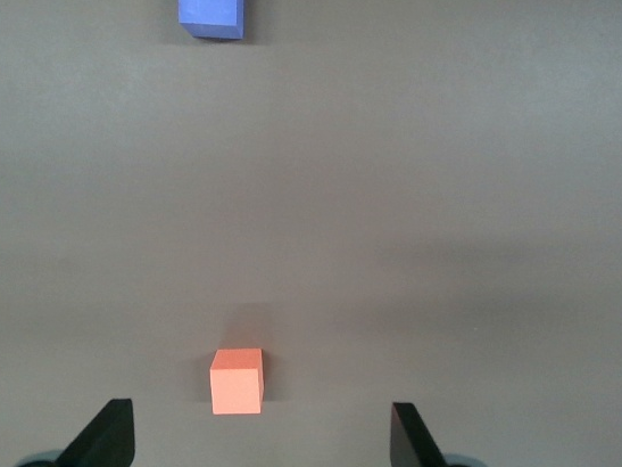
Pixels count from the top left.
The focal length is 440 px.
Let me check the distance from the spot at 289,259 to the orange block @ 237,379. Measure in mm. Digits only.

165

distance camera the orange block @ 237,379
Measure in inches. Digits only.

21.2

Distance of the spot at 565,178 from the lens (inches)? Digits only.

22.3

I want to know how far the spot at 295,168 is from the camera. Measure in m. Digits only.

0.547

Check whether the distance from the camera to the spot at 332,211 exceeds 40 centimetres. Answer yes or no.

yes

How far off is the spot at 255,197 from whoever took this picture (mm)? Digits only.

552

